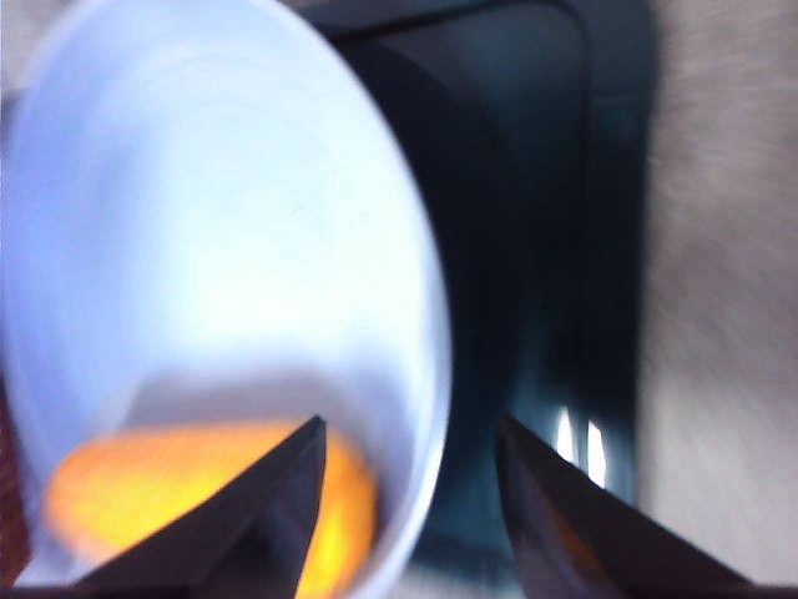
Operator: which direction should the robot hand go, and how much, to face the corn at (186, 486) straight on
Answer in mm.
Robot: left by 60, down by 28
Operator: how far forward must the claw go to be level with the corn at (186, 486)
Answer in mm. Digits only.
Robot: 17
